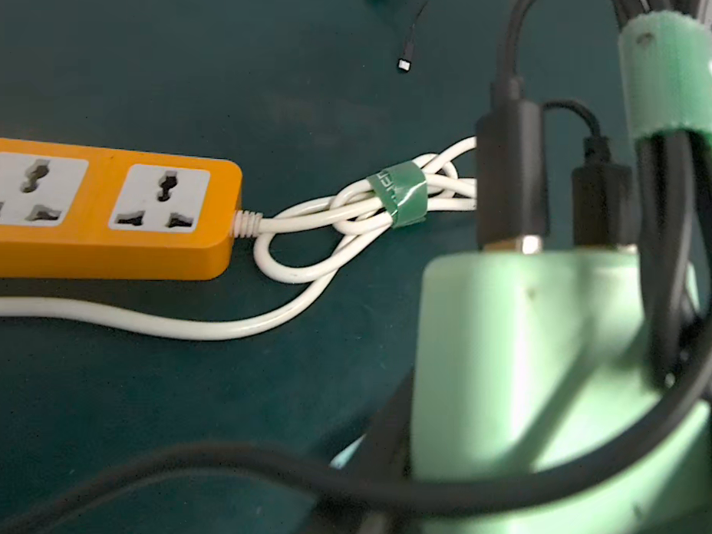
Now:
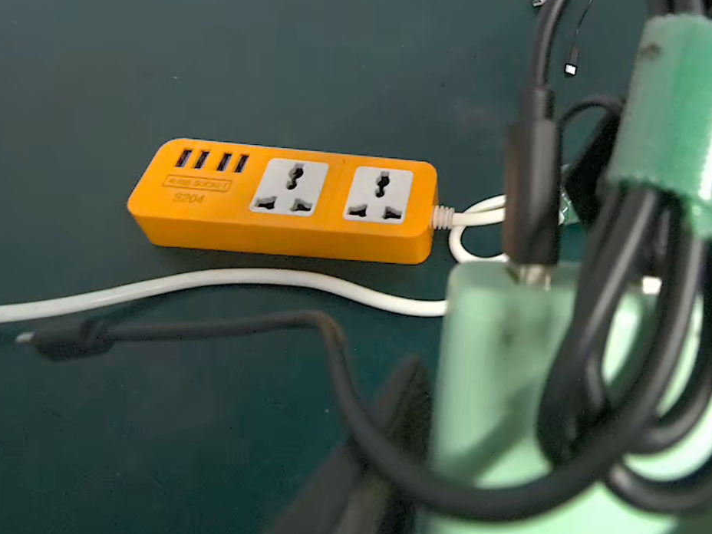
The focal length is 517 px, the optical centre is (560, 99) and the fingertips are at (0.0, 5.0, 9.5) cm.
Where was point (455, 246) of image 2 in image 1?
[261, 256]
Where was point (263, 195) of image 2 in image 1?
out of view
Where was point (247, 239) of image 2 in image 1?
out of view
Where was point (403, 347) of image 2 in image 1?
[187, 379]
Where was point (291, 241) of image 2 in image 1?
[25, 259]
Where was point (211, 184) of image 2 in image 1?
out of view
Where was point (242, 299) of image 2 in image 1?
out of view
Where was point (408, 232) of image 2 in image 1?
[201, 242]
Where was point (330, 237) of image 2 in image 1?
[87, 252]
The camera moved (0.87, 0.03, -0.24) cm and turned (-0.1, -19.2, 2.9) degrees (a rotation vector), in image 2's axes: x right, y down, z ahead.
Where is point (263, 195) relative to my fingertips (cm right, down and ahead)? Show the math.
Match in image 1: out of view, so can't triangulate
Depth by eye ≈ 28.1 cm
Right of the camera ≈ -16.2 cm
Down from the camera ≈ 4.9 cm
From the fingertips = (right, down, depth) − fingertips = (-16.2, 4.9, 28.1) − (0.0, 5.0, 9.5) = (-16.2, -0.1, 18.6) cm
Between the fingers? no
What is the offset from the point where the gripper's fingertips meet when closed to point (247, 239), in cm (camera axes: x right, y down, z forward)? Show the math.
Match in image 1: out of view, so can't triangulate
Depth by eye ≈ 28.3 cm
Right of the camera ≈ -17.2 cm
Down from the camera ≈ 7.2 cm
From the fingertips = (right, down, depth) − fingertips = (-17.2, 7.2, 28.3) − (0.0, 5.0, 9.5) = (-17.2, 2.2, 18.8) cm
Between the fingers? no
